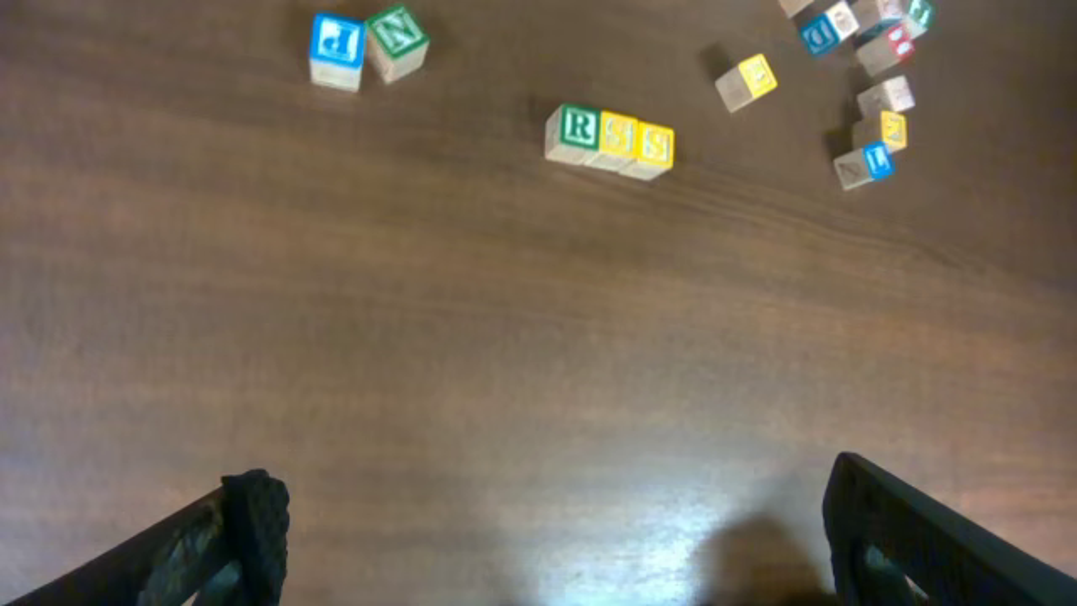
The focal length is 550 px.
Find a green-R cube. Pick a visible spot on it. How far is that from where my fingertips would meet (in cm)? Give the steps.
Where the fingertips would meet: pixel (533, 497), depth ≈ 9.5 cm
Green-R cube: pixel (397, 39), depth ≈ 34.3 cm
Ahead = object depth − fingertip depth = 34.3 − 9.5 = 24.8 cm
Right of the fingertips ≈ -8.8 cm
Down from the fingertips ≈ -20.1 cm
Total distance = √(ahead² + right² + down²) = √(24.8² + (-8.8)² + (-20.1)²) = 33.1 cm
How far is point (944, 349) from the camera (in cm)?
53.5
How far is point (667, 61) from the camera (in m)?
0.452
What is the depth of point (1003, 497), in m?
0.543
